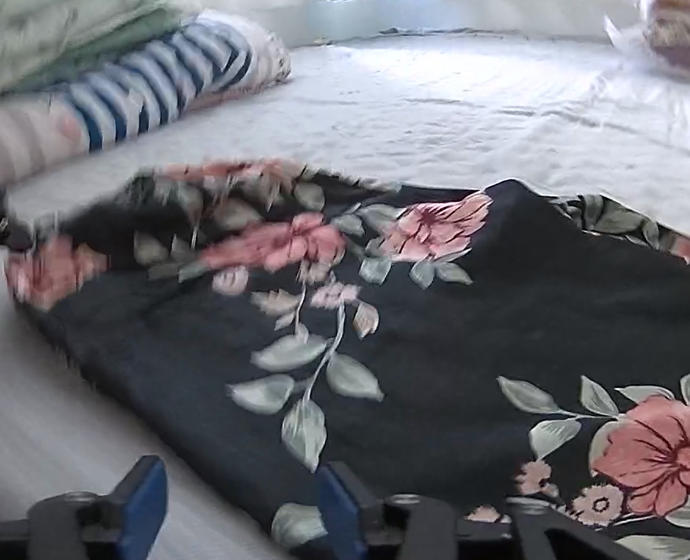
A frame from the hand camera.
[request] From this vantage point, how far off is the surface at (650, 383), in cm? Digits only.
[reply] 23.9
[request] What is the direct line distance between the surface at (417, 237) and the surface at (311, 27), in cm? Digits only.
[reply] 163.3
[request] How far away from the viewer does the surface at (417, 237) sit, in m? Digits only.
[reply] 0.364
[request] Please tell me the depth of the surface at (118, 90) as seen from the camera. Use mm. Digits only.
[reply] 778
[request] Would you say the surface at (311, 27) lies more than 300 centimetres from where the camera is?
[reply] no
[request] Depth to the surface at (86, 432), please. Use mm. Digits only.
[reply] 244
